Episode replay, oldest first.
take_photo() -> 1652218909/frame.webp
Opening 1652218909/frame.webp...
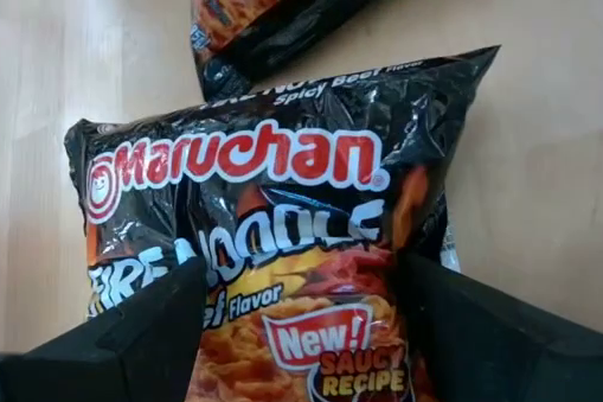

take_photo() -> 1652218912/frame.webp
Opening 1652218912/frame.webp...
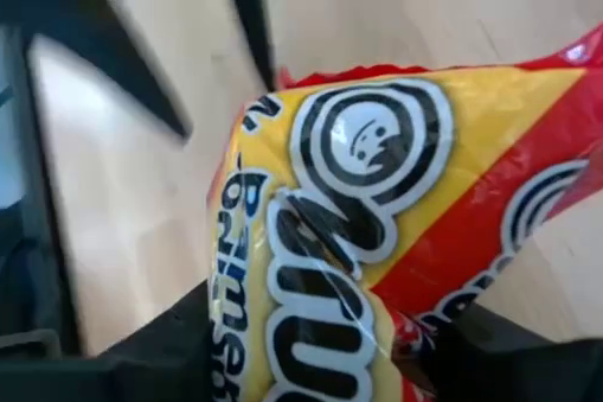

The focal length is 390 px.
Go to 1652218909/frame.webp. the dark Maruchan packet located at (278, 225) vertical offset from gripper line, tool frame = 2.2 cm up
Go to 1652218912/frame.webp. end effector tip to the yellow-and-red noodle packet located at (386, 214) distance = 5.1 cm
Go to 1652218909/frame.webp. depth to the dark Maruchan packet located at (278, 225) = 8.8 cm
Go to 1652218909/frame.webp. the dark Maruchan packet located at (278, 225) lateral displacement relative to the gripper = 0.7 cm left
